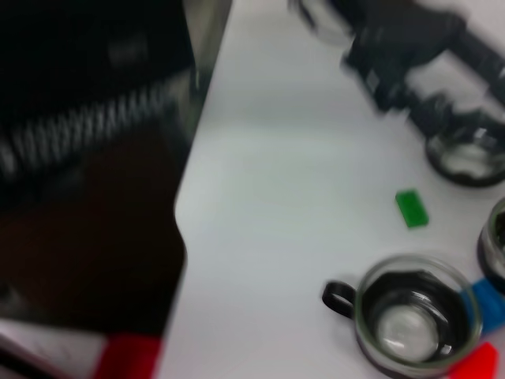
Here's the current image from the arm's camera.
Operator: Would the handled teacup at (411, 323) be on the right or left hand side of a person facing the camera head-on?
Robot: Left
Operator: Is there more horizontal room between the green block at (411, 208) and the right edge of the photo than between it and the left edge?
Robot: No
